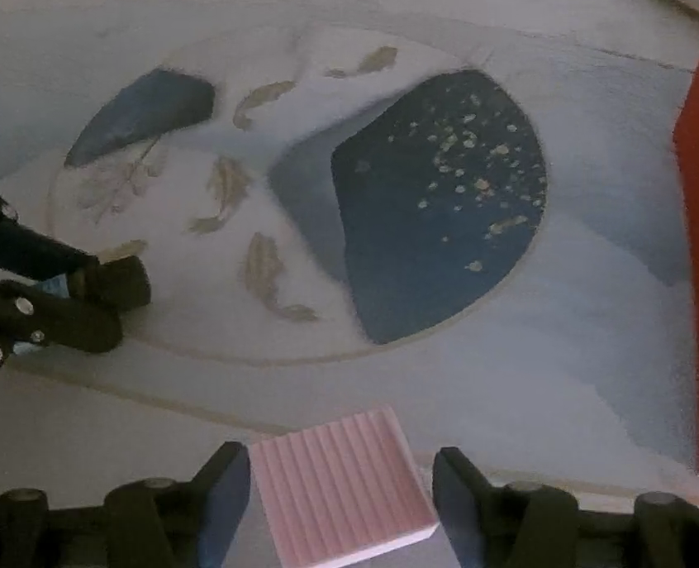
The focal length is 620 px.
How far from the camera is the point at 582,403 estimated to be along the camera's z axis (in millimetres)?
207

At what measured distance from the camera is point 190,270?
24.9 centimetres

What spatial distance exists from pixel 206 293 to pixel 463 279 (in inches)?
4.05

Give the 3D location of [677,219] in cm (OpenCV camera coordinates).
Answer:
(15.7, -3.2, 26.4)

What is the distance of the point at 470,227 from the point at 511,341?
5.9 centimetres

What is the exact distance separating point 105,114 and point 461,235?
0.212m

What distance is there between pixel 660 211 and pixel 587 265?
60mm

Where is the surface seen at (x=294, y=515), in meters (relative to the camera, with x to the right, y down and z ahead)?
(-0.013, 0.054, 0.138)

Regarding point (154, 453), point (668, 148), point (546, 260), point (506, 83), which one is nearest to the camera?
point (154, 453)

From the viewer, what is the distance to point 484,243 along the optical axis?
254 mm

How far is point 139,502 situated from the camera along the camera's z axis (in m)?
0.087

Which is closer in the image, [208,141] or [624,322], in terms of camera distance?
[624,322]

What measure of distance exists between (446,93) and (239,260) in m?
0.154

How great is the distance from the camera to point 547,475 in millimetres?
191

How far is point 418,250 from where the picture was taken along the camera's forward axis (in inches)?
9.94

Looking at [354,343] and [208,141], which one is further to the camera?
[208,141]

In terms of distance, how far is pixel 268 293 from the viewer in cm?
24.1

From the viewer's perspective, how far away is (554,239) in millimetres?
256

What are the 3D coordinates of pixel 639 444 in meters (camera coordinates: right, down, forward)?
(0.103, 0.056, 0.196)

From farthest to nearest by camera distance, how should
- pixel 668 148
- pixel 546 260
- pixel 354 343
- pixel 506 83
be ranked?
pixel 506 83
pixel 668 148
pixel 546 260
pixel 354 343

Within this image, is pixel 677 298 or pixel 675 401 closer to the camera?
pixel 675 401

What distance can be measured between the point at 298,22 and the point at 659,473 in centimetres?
33.5

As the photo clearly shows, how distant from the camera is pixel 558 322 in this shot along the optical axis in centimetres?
23.0
